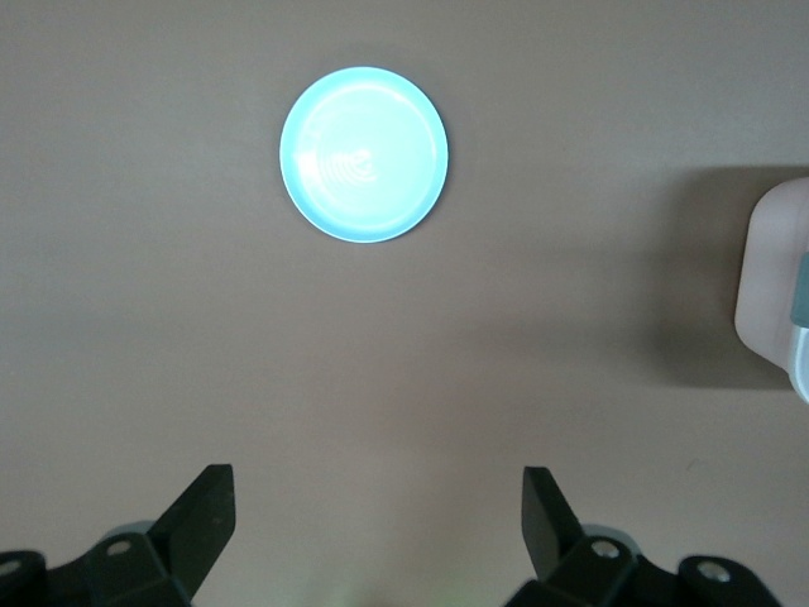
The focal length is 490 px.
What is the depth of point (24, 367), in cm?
63.0
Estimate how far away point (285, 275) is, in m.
0.59
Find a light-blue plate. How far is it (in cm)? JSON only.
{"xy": [363, 138], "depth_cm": 54.1}
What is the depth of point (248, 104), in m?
0.55
